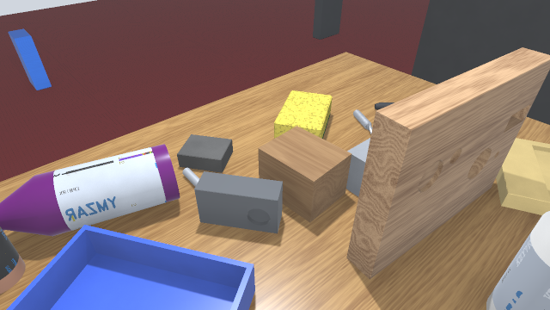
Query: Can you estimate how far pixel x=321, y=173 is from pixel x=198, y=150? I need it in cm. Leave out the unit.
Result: 17.4
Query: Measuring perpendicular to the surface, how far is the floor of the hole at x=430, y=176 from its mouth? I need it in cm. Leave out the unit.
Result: 0.4
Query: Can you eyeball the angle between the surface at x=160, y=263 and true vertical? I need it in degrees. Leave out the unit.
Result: 0
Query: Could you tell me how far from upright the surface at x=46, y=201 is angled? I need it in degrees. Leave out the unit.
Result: 43
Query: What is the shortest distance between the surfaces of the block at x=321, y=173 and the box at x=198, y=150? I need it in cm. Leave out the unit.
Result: 5.4
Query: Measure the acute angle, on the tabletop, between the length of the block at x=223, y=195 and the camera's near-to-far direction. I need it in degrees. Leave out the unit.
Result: 80
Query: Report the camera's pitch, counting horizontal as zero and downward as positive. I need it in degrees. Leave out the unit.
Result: 37
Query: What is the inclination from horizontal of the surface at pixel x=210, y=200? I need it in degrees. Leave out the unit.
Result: 90
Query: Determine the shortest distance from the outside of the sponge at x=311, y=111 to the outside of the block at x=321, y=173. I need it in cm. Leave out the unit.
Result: 3.8
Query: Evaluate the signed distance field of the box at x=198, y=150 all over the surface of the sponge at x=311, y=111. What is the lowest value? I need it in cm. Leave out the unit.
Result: 6.1
